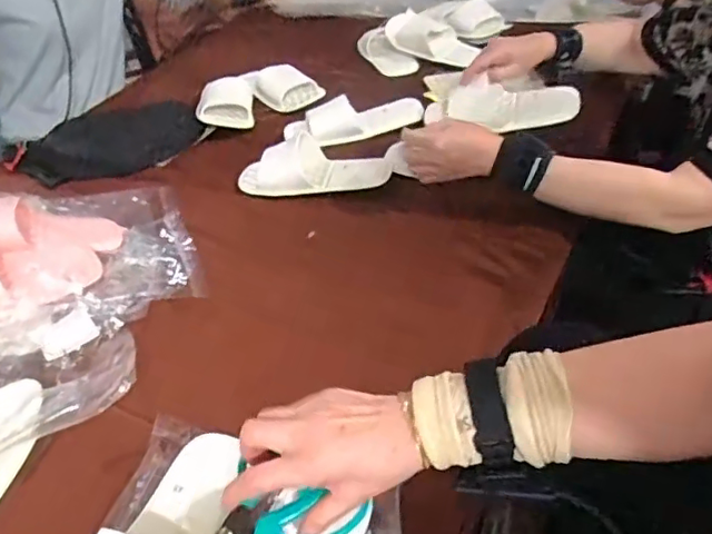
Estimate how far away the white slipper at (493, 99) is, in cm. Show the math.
Opposite edges: (426, 96), (581, 106)
Real span across the view: about 24.1 cm
Apparent span = sqrt((581 - 426)^2 + (106 - 96)^2) = 155 px
Focal length: about 630 px
Depth = focal length * real span / apparent span = 630 * 24.1 / 155 = 98.0 cm
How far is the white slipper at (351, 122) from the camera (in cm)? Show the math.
Opposite edges: (283, 131), (422, 103)
Real span across the view: about 23.8 cm
Apparent span = sqrt((422 - 283)^2 + (131 - 103)^2) = 142 px
Depth = focal length * real span / apparent span = 630 * 23.8 / 142 = 105.6 cm
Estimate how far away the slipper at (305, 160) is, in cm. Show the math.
Opposite edges: (237, 178), (391, 164)
Real span across the view: about 23.0 cm
Apparent span = sqrt((391 - 237)^2 + (178 - 164)^2) = 155 px
Depth = focal length * real span / apparent span = 630 * 23.0 / 155 = 93.5 cm
